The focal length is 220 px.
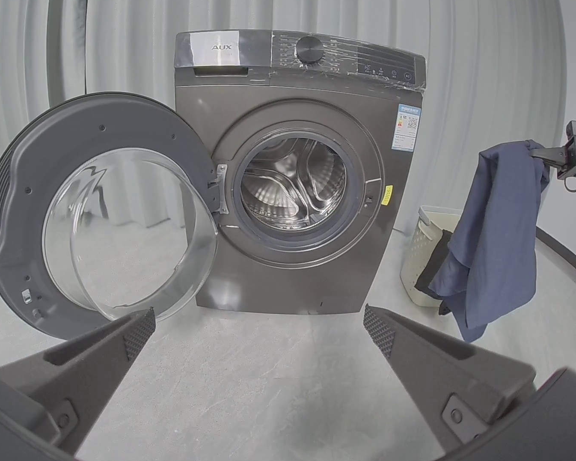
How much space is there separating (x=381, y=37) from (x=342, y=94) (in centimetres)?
74.4

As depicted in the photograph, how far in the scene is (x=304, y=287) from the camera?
2.337ft

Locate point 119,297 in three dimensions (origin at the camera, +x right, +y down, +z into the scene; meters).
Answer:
(-0.301, 0.133, 0.333)

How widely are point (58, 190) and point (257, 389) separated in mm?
646

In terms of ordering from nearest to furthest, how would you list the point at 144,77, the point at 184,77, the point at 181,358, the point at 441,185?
the point at 184,77 < the point at 181,358 < the point at 144,77 < the point at 441,185

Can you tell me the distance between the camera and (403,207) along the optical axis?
4.316 feet

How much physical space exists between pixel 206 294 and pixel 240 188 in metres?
0.398

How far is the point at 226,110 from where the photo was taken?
1.399 feet

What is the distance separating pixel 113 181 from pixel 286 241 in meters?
0.455

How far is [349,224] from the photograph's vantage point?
61.0cm

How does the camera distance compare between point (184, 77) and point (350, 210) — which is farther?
point (350, 210)

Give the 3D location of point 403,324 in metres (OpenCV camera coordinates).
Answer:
(0.045, 0.037, 0.081)

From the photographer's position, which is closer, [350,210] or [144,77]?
[350,210]

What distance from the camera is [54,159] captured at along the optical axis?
0.565ft

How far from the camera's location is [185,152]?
0.364m

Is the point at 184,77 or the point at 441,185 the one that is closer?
the point at 184,77

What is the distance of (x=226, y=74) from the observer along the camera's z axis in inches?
15.25

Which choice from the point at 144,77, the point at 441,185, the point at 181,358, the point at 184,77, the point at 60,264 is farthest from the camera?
the point at 441,185

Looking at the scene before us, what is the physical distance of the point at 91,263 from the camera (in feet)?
0.849

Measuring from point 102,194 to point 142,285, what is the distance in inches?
8.37

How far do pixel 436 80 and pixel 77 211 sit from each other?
1.498 meters

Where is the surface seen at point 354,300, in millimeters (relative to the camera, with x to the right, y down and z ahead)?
(234, 247, 772)

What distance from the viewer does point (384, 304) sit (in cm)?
88.0
